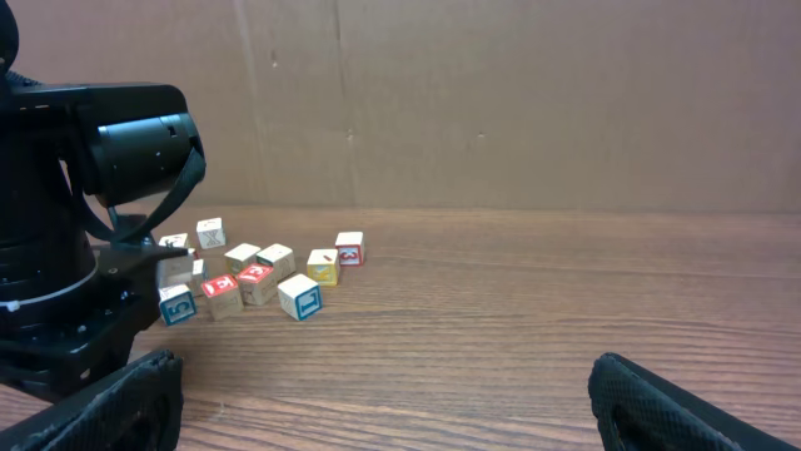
- If this photo were printed on thin paper and viewed from the printed side, on which side would the yellow-faced cube seen at (x=240, y=257) be: left or right?
= left
- Where would you grab the red-lettered cube seen at (x=257, y=277), its right or left side, to pull it in toward the middle of the image?
= right
